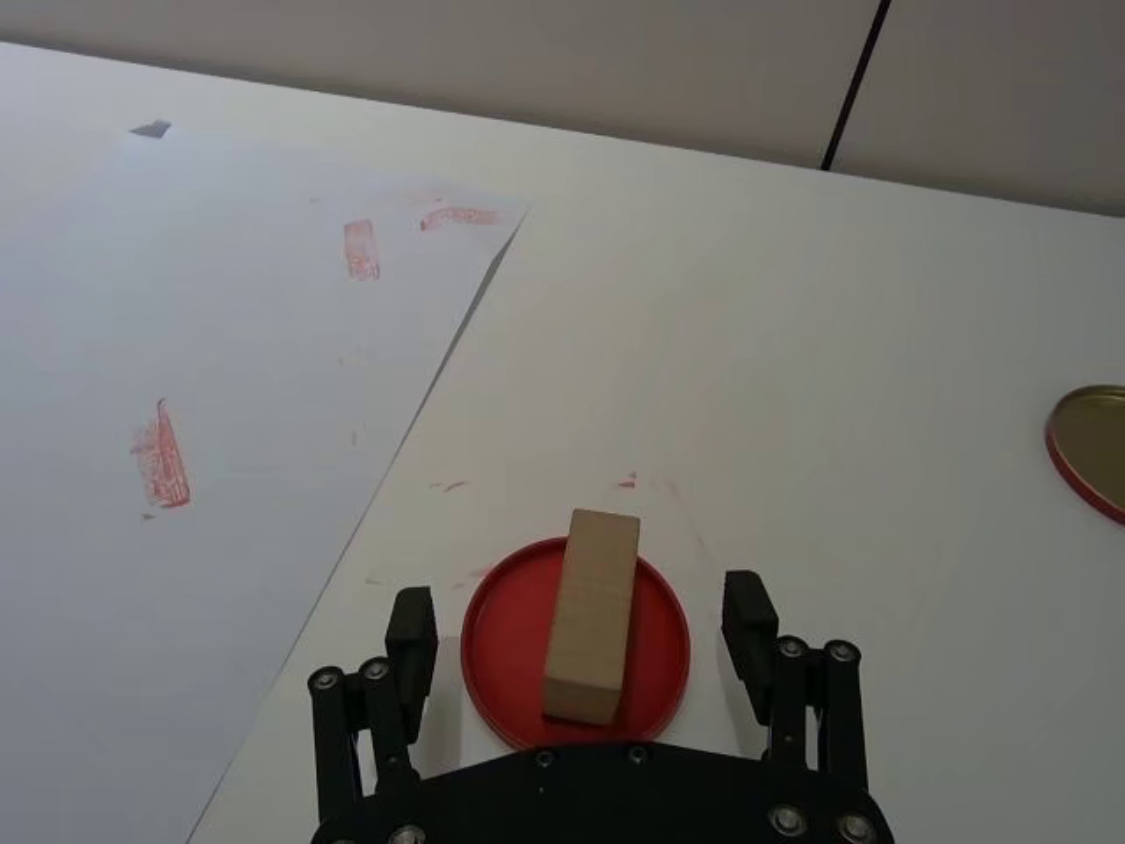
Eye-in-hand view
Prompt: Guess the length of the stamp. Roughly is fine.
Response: 2 inches

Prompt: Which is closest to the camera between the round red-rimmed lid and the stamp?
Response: The stamp

